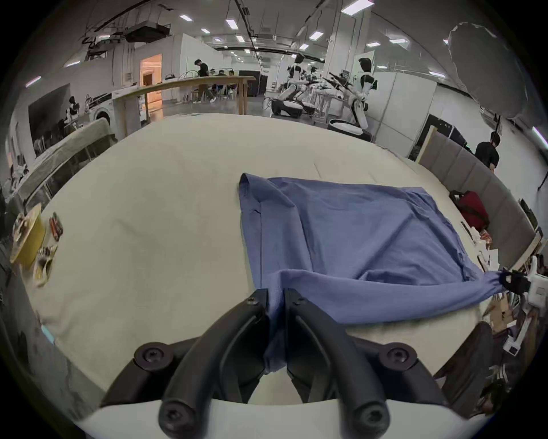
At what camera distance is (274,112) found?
3116 millimetres

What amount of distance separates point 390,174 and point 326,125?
10.773ft

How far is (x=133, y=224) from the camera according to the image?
0.20 metres

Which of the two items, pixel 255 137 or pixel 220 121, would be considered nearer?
pixel 255 137

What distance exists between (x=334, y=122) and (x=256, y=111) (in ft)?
7.20

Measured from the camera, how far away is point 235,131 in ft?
1.88

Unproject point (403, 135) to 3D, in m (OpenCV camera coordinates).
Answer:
(2.291, -1.485, 2.011)

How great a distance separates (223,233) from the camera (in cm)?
21.9

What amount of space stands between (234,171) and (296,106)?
3611mm

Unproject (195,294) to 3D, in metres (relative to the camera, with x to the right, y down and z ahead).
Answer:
(-0.088, 0.083, 0.155)

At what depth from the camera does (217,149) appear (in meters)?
0.43

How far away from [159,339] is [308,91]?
17.336 ft

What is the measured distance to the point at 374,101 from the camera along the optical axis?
2.49 meters

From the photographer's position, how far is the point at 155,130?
1.906 ft

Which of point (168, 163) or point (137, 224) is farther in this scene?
point (168, 163)

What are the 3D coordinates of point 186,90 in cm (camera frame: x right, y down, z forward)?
(-333.3, -491.6, 425.0)

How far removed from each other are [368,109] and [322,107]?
1.24m

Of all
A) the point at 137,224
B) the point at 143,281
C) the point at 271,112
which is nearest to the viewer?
the point at 143,281

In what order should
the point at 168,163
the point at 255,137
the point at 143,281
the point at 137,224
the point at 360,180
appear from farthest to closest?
the point at 255,137
the point at 360,180
the point at 168,163
the point at 137,224
the point at 143,281

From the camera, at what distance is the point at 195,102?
449.9 cm

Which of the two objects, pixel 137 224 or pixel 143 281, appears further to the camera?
pixel 137 224

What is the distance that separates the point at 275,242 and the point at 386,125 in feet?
11.91

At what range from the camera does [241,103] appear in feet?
4.51
